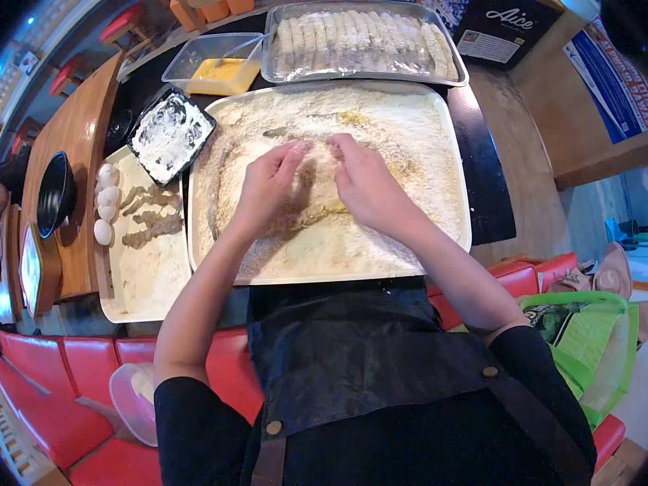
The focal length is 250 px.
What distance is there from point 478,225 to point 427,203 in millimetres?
96

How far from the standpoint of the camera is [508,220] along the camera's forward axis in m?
0.327

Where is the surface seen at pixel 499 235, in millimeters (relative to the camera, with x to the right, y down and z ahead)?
(282, -17, 327)

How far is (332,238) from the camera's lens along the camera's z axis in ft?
1.106

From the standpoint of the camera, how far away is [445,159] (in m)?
0.331

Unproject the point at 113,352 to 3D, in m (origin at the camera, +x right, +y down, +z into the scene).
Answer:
(-0.758, 0.377, 0.577)

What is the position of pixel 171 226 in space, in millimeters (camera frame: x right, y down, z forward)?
(-244, -30, 344)

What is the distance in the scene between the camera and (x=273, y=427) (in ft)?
0.574

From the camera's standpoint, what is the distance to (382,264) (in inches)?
12.66

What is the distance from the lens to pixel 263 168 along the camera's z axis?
27.3 cm

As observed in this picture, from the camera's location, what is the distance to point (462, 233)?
320 mm

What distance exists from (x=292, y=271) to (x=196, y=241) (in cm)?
16.1

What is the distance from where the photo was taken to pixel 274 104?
1.129 ft

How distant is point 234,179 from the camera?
0.349m

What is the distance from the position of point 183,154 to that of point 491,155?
0.513 metres
